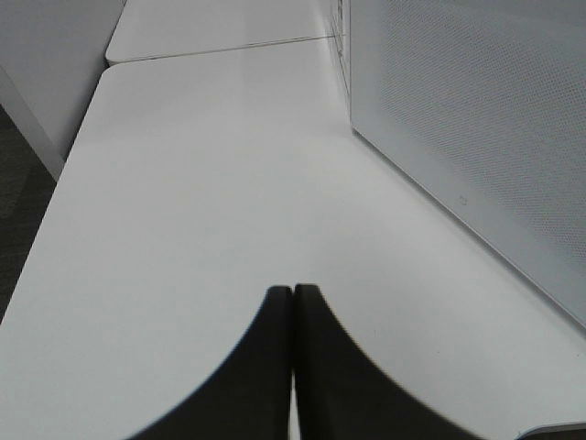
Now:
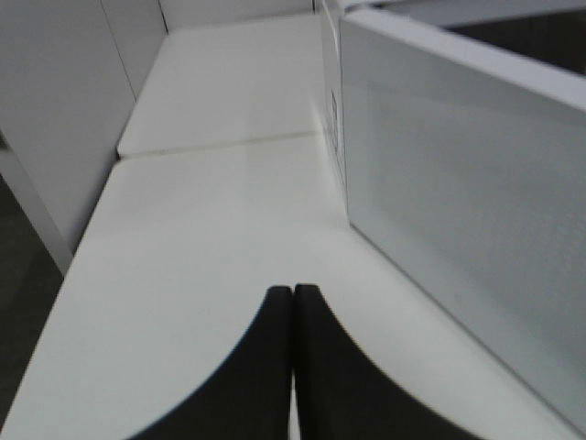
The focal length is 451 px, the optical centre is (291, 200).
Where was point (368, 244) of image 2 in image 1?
[371, 153]
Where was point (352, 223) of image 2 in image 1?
[355, 130]
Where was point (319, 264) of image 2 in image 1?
[319, 173]
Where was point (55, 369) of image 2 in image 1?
[54, 273]
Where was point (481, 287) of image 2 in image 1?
[488, 193]
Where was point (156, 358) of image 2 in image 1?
[154, 263]
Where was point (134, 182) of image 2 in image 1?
[125, 89]
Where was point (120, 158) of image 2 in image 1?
[108, 63]
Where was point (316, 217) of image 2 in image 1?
[317, 126]
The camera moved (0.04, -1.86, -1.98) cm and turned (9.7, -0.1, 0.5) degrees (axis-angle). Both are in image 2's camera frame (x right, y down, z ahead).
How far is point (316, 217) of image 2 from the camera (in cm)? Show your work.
In image 1: (317, 126)
Lens distortion: small
Without the rotation = (317, 126) rotated by (-9.7, 0.1, -0.5) degrees = (317, 203)
Parallax in y = 203 - 217 = -14 px
Pixels from centre = 203 - 200 = 3 px
Depth = (focal length * move down - pixels from centre * move ahead) / parallax = (451 * (-1.86) - 3 * (-1.98)) / (-14) = (-838.86 - (-5.94)) / (-14) = -832.92 / (-14) = 59.5 cm
